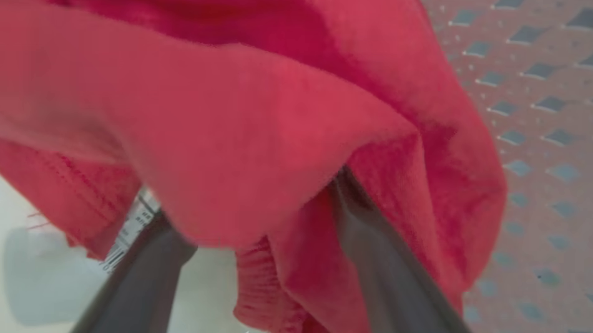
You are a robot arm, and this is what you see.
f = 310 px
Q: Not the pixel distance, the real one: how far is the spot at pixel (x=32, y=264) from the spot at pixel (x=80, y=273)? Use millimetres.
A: around 22 mm
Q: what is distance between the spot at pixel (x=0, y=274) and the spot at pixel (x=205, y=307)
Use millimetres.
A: around 96 mm
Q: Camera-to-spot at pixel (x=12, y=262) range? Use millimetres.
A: around 131 mm
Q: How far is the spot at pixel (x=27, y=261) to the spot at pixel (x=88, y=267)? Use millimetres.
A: around 27 mm
